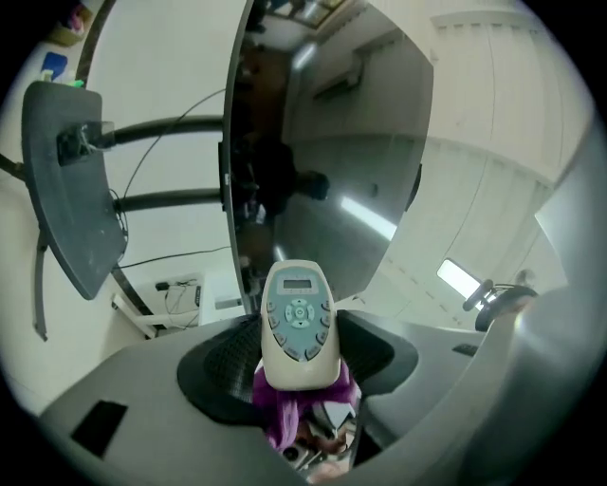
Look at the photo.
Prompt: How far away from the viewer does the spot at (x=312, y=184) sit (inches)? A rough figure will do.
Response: 14

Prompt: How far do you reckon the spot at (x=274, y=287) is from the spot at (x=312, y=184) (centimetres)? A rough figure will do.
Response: 30

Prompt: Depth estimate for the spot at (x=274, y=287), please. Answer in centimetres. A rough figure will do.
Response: 11

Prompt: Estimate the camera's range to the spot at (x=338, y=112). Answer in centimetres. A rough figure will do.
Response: 26

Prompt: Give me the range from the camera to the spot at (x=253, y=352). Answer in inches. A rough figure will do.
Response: 4

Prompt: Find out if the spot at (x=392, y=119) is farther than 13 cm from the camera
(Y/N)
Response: Y.

